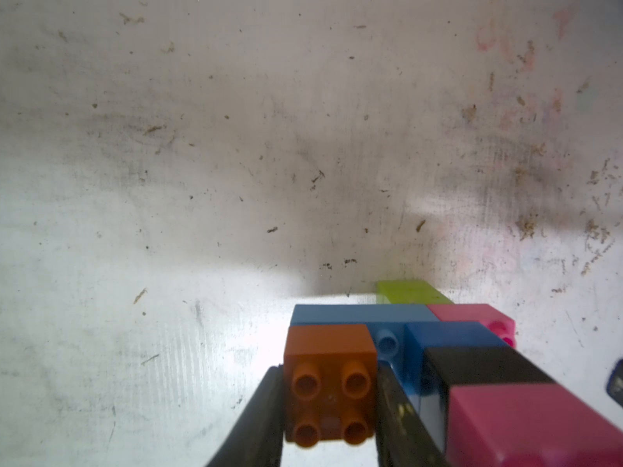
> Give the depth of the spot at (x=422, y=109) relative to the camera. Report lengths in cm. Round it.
15 centimeters
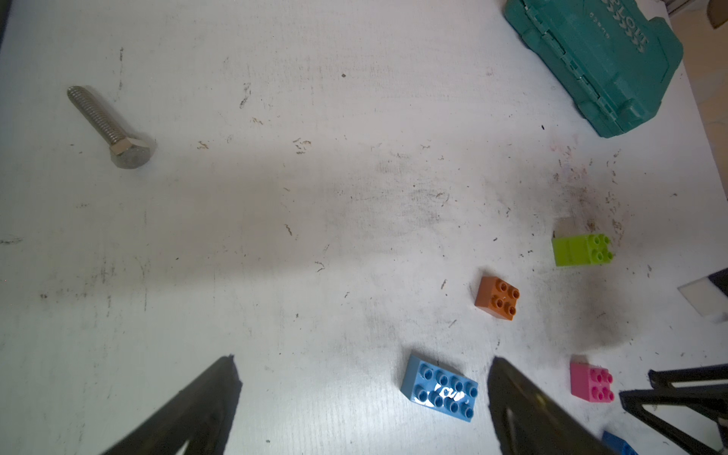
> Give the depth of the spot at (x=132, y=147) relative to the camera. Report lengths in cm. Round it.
19 centimeters
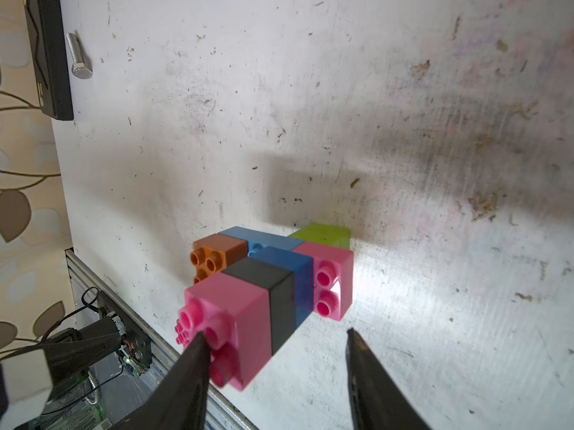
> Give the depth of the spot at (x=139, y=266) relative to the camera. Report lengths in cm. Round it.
37 centimeters
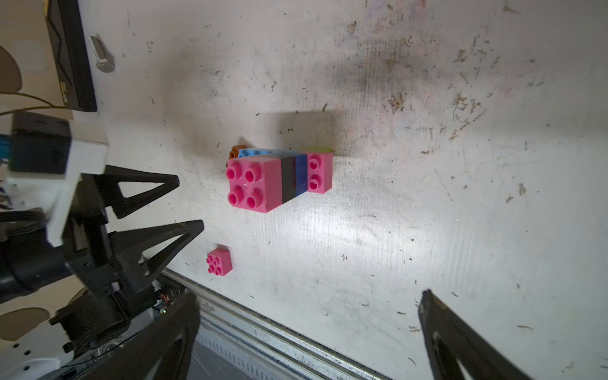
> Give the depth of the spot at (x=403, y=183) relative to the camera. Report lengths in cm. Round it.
20 centimeters
